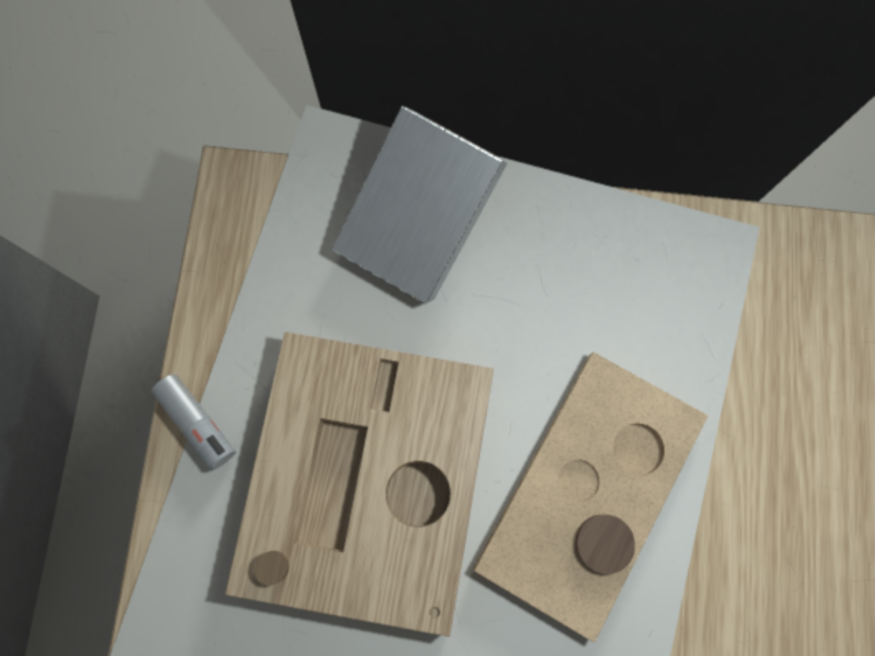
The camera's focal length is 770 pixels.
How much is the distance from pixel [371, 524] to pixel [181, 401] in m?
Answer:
0.156
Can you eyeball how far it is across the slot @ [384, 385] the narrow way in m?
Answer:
0.013
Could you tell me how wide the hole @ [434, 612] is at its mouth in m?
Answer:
0.007
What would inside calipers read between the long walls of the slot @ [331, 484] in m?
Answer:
0.032
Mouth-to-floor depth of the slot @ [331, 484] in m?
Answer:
0.018
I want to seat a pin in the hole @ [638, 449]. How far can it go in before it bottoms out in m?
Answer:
0.010
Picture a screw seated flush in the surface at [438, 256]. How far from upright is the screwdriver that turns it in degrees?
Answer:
26
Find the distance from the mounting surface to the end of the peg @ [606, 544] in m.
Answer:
0.009
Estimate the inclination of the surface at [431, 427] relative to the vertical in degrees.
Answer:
90
